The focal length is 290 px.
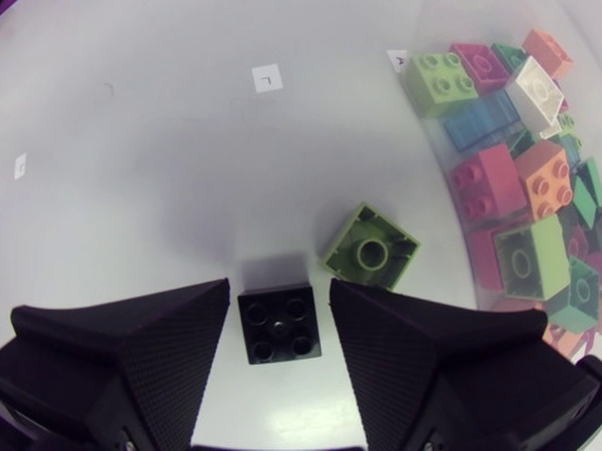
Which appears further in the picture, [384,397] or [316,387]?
[316,387]

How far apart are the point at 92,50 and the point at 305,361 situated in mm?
259

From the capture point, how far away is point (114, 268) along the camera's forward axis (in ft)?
0.428

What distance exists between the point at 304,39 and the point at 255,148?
0.259 ft

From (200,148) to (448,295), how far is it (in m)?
0.152

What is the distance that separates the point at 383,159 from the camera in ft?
0.461

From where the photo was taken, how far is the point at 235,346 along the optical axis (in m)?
0.129

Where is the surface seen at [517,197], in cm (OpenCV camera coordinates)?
(8.0, -0.9, 8.3)

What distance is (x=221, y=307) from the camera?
0.111 m

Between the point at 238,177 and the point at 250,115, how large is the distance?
3.4cm

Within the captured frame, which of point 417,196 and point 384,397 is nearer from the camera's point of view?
point 384,397

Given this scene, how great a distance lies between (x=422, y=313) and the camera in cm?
6.8

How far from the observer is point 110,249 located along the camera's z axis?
0.431ft

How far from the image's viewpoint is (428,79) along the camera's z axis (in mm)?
115

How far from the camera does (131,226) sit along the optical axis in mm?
133

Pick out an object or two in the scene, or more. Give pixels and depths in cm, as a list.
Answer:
- black brick (279, 325): 11.3 cm
- lime brick (370, 246): 11.9 cm

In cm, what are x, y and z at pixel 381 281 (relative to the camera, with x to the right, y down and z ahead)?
(3.5, 2.4, 11.9)
